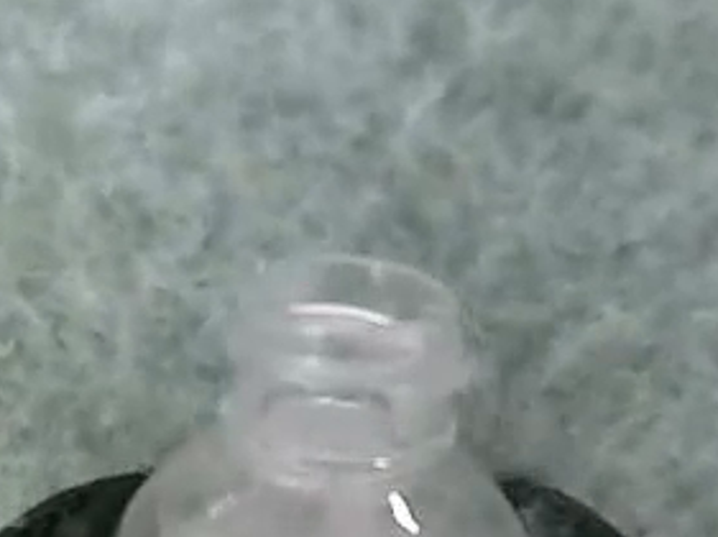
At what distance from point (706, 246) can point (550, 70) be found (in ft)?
0.073

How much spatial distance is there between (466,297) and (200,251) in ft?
0.084

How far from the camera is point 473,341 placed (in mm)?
110

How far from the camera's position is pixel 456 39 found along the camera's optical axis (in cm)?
10.0

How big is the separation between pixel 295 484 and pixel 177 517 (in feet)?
0.041

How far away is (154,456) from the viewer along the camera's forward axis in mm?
115

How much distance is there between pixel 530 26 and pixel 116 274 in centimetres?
4.5

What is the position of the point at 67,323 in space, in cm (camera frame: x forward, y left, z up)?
(11.2, 2.9, -0.5)

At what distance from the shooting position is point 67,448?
0.387 feet

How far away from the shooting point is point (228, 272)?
0.358ft

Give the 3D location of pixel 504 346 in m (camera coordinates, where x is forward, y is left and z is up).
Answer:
(0.111, -0.014, -0.008)

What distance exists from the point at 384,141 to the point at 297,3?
14 mm

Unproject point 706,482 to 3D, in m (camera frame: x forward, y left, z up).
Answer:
(0.117, -0.035, -0.022)

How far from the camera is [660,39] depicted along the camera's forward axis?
99 mm

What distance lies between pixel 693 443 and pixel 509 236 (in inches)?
1.15

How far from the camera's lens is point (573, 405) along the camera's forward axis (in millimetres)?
113

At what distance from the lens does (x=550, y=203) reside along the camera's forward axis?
10.5 cm

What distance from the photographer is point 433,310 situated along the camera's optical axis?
0.357 feet
